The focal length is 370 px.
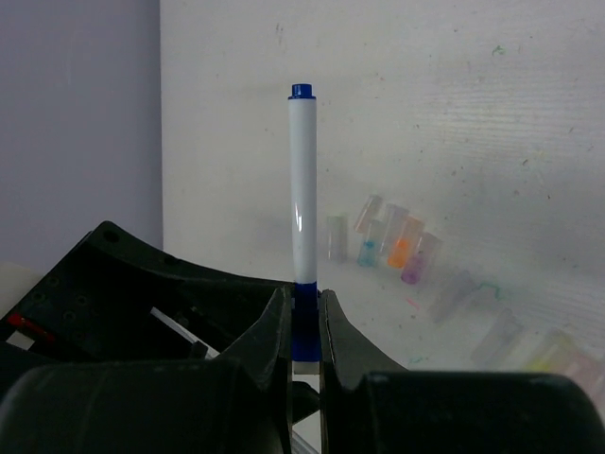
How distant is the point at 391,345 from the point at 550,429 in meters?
0.282

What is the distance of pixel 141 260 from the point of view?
0.185 meters

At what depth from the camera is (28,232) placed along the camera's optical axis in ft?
1.784

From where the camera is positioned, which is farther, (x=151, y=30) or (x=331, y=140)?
(x=151, y=30)

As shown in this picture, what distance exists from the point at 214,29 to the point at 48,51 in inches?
10.12

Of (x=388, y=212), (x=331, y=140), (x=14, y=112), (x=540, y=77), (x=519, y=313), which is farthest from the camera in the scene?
(x=14, y=112)

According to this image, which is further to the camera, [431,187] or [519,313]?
[431,187]

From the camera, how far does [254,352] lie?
87mm

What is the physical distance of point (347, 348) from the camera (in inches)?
3.50

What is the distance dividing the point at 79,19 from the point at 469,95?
22.44 inches

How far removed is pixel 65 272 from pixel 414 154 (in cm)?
22.5

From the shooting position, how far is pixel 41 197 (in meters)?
0.545

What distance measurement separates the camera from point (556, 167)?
20.4 cm

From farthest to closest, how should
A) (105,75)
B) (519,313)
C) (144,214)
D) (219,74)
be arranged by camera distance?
(144,214)
(105,75)
(219,74)
(519,313)

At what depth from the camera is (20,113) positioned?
50.9cm

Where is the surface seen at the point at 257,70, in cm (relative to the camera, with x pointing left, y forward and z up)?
(5.6, 39.5, 17.3)

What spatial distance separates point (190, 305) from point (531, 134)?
0.211 meters

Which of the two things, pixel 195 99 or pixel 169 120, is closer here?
pixel 195 99

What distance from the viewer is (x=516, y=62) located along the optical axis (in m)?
0.213

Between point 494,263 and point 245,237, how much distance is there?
286 mm

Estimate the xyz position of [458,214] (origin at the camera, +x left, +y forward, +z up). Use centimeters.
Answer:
(-9.9, 24.8, 1.2)

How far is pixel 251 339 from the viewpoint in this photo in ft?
0.315

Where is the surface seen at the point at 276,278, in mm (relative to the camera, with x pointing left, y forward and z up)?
(36, 405, -50)
